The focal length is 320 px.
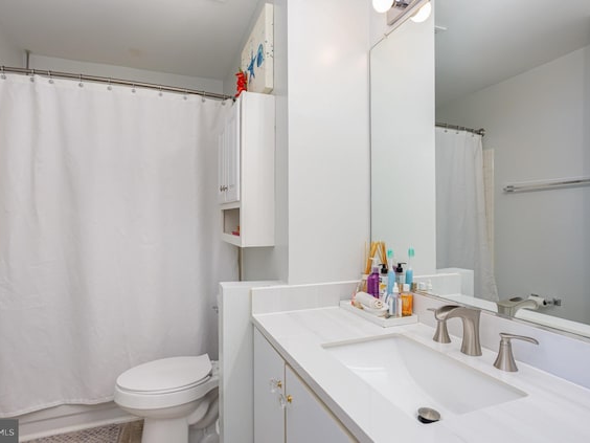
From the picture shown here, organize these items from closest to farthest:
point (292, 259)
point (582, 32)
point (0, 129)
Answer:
point (582, 32) < point (292, 259) < point (0, 129)

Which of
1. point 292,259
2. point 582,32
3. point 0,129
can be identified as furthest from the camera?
point 0,129

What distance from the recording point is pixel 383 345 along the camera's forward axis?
1039 mm

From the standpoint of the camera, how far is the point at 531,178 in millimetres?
895

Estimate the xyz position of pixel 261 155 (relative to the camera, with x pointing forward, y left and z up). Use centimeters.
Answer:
(144, 16, 30)

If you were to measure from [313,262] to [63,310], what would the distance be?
1.42m

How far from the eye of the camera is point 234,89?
2313 mm

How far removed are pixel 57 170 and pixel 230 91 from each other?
4.41 ft

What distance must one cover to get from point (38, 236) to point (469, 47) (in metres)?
2.14

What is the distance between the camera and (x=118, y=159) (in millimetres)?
1778

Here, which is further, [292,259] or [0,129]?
[0,129]

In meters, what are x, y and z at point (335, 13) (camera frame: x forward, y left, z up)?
(1.41, -0.18, 0.92)

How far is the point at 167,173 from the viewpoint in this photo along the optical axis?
1.87 meters

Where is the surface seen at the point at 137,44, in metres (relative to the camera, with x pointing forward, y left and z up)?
(2.16, 1.09, 1.22)

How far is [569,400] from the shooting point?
68 cm

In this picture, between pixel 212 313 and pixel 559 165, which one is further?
pixel 212 313

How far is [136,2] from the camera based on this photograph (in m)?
1.75

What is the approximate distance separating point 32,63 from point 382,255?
2774 mm

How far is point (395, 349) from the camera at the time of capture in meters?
1.04

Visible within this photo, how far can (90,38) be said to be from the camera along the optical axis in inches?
81.1

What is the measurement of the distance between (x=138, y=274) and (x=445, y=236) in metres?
1.59

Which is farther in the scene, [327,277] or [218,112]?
[218,112]

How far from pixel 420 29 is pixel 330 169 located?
2.05 ft
